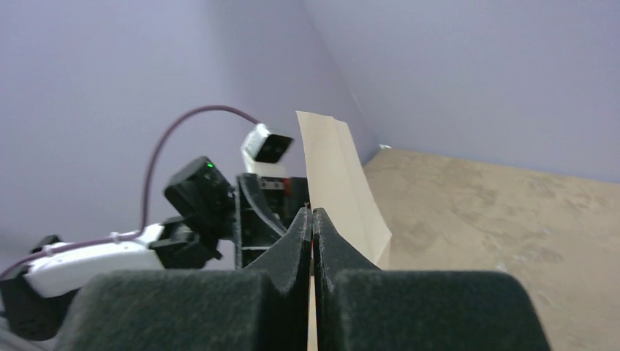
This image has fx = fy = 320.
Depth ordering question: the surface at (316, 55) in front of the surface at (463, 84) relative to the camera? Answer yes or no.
No.
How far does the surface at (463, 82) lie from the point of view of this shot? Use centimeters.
65.6
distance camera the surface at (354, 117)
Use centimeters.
102.7
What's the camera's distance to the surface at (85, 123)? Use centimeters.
69.1
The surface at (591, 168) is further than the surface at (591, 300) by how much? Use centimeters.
12.3
